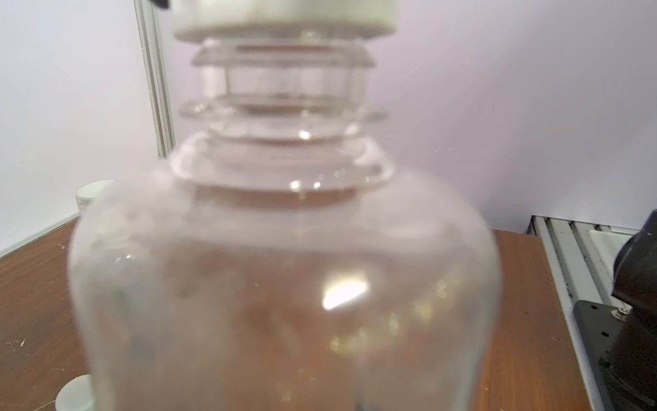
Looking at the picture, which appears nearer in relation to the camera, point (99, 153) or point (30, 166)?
point (30, 166)

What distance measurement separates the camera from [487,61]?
526mm

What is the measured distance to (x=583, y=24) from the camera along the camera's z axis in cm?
48.9

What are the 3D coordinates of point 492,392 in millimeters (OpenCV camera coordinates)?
(136, 151, 342)

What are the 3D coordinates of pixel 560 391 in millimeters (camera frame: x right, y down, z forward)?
(194, 149, 352)

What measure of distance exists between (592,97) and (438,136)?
176 mm

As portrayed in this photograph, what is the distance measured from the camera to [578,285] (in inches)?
18.61

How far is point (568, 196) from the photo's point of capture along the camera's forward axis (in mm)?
577

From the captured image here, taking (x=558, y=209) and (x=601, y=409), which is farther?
(x=558, y=209)

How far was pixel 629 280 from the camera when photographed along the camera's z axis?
0.305 meters

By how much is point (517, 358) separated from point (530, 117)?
12.25 inches

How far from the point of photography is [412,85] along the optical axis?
1.840 ft

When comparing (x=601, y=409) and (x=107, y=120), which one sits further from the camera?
(x=107, y=120)

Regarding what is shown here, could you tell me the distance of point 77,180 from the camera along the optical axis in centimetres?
56.2

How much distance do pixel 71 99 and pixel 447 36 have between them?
0.586 m

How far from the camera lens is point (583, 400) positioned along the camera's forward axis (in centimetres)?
34.6

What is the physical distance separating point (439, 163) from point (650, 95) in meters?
0.236

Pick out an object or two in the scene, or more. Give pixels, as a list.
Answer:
- rounded bottle (288, 328)
